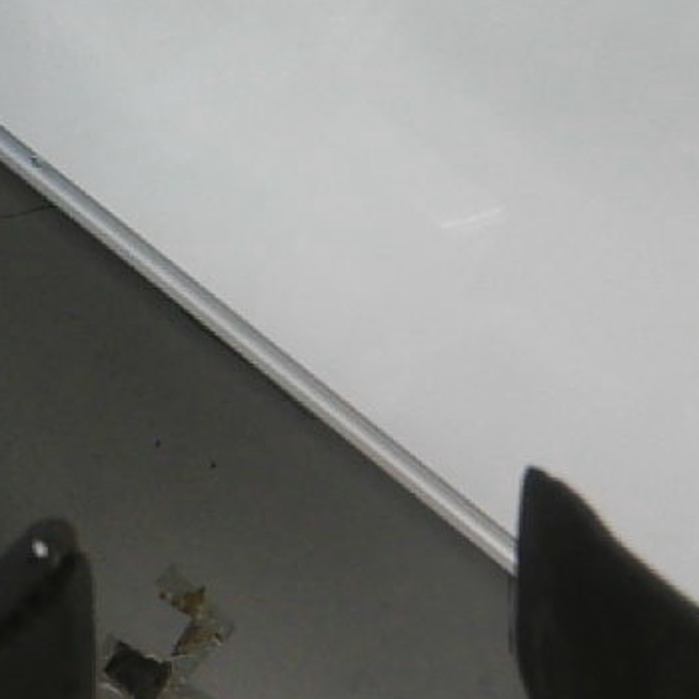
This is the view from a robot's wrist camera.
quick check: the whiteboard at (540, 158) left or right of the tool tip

right

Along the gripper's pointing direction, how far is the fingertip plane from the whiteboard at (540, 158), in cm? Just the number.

25.6

